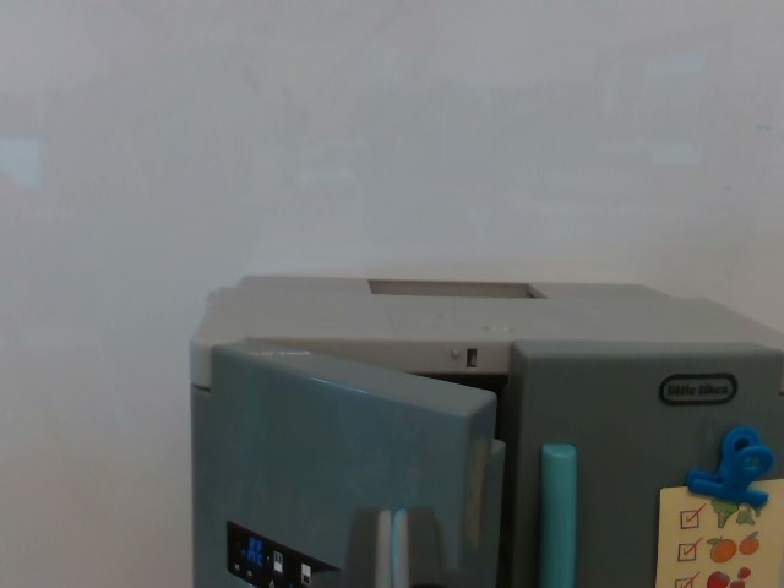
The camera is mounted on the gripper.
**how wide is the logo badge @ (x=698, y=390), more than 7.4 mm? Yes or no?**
Yes

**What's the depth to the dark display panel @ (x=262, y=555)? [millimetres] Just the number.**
385

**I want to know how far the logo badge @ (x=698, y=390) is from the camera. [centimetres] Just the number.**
42.8

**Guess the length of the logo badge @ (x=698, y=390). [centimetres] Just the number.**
4.5

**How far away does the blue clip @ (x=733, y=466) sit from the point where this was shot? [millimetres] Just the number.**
426

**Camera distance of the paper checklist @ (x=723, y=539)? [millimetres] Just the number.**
440

